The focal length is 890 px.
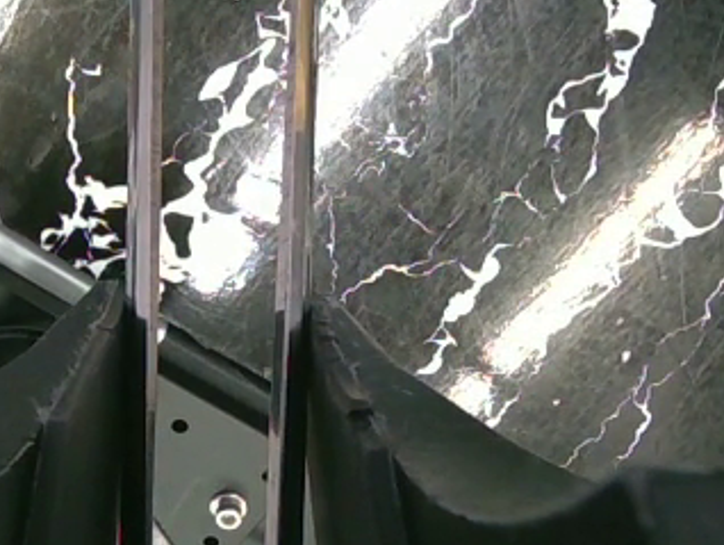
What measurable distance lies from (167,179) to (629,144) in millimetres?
151

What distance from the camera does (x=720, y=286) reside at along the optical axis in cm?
32.9

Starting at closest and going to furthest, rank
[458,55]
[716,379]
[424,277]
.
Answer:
[458,55] → [424,277] → [716,379]

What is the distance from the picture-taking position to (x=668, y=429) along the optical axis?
1.172 ft

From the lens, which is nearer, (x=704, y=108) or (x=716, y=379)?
(x=704, y=108)

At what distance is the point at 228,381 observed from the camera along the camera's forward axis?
0.33 meters

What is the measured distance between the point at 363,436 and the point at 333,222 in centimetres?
21.2

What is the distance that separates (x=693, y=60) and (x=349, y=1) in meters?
0.11

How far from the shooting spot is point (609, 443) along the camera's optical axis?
14.09 inches

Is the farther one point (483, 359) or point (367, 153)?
point (483, 359)

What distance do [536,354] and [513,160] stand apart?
0.251ft

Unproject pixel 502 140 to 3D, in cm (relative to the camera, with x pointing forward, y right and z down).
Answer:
(29.5, 4.4, -4.3)

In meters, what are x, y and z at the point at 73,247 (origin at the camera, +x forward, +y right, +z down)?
(0.296, -0.099, -0.008)

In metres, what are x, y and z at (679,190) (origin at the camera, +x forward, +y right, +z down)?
(0.310, 0.104, -0.028)

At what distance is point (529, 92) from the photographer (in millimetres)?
288

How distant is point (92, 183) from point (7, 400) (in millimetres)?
206

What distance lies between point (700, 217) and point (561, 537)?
0.29 metres

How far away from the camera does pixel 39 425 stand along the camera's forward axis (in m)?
0.09

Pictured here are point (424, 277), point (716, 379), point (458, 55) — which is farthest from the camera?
point (716, 379)

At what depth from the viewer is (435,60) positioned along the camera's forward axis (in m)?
0.28

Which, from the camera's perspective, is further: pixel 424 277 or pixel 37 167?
pixel 424 277

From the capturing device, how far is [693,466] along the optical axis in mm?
367

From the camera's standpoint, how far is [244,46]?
271mm
